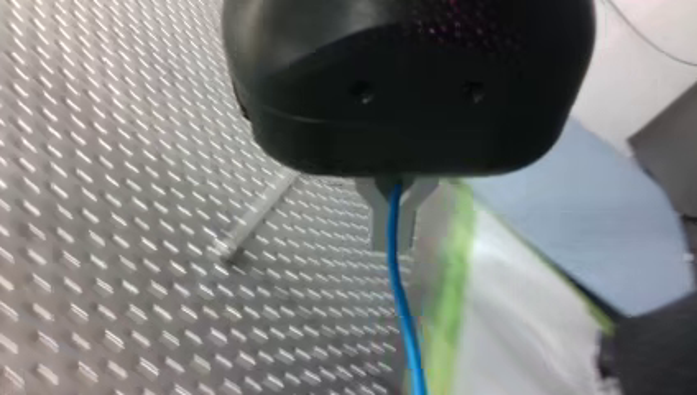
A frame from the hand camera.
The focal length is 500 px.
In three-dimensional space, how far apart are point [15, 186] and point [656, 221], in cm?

111.0 cm

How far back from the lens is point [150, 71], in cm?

39.2 cm

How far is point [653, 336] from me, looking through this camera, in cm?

69.4 cm

